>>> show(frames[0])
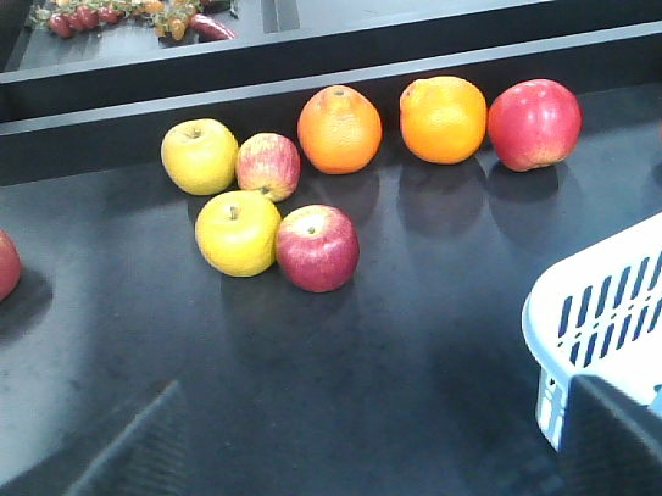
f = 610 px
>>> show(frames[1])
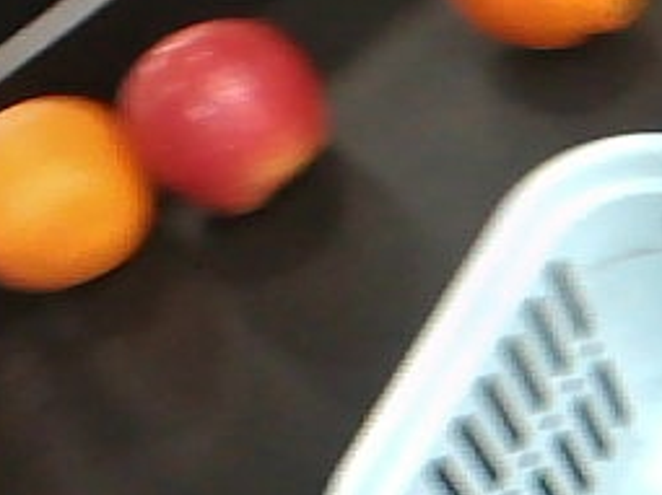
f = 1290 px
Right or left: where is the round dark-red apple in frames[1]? left
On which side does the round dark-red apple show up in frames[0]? right
